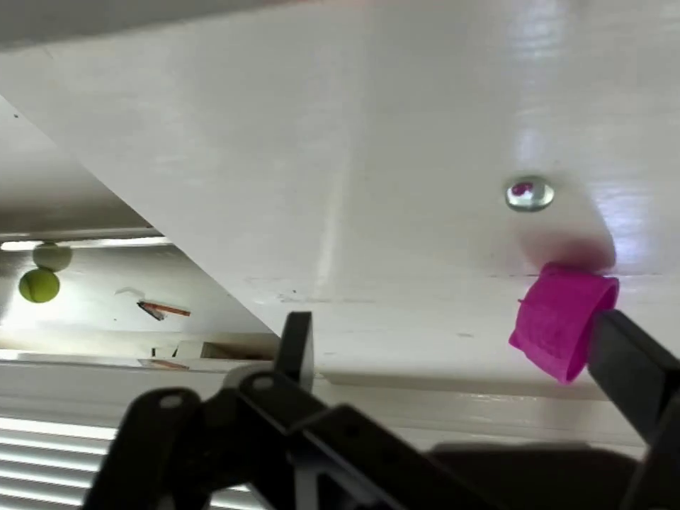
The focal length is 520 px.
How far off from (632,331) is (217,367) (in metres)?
0.515

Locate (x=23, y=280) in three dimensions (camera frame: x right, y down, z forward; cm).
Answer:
(-52.9, 4.2, 88.8)

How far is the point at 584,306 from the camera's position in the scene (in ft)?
0.783

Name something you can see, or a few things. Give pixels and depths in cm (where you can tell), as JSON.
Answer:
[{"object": "clear glass bead", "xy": [530, 193]}, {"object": "pink bowl", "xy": [553, 321], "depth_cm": 24.5}, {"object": "yellow-green ball", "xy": [39, 286], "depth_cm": 89.3}]

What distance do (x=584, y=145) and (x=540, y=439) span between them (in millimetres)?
366

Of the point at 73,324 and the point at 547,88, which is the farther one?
the point at 73,324

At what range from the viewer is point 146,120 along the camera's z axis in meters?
0.206

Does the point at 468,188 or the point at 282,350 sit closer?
the point at 282,350

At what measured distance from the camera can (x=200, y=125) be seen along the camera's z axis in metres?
0.204

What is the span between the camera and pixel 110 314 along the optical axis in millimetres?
1104

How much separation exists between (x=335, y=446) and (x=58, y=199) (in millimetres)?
725

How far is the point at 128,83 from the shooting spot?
0.188 meters

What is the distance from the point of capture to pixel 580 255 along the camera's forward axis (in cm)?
25.0

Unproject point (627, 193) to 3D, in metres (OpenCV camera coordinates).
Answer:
(0.113, -0.025, 0.202)

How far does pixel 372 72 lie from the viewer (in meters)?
0.165

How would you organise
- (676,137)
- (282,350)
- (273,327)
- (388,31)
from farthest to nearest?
(273,327) → (676,137) → (388,31) → (282,350)

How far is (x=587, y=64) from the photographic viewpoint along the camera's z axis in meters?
0.150

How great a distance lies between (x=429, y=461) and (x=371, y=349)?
1.153 feet
